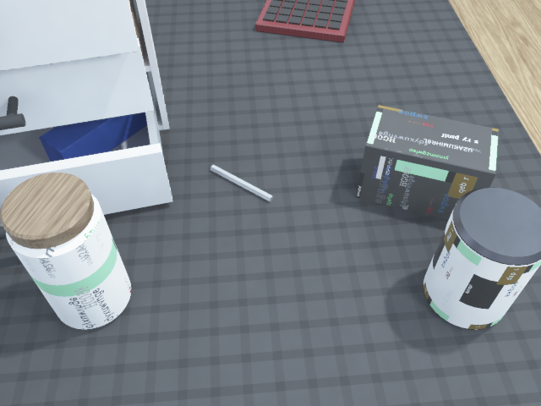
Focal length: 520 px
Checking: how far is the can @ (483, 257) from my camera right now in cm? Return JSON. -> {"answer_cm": 37.3}
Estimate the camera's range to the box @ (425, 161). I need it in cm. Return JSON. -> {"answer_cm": 47.9}
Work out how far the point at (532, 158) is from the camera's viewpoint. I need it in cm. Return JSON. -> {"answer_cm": 58.4}
